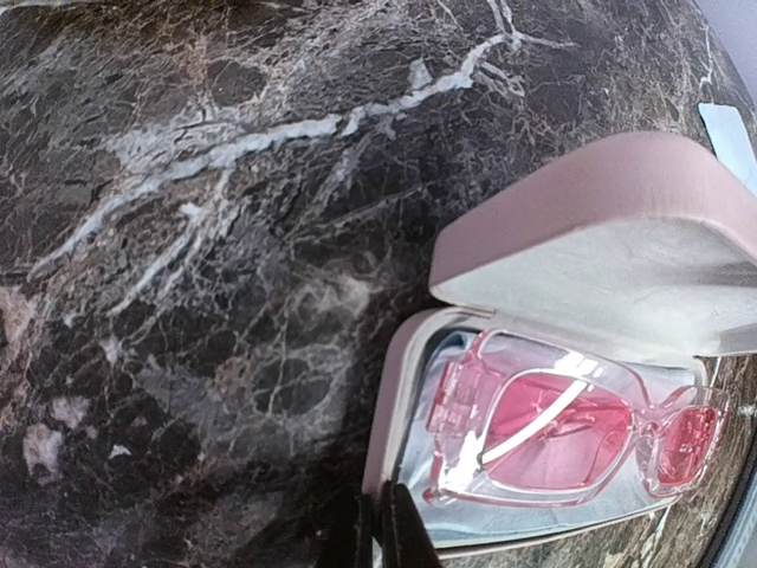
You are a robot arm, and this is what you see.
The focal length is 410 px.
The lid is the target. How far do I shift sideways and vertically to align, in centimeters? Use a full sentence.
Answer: Aiming the tool tip at the lid without moving forward requires 3.7 cm to the right and 7.7 cm up.
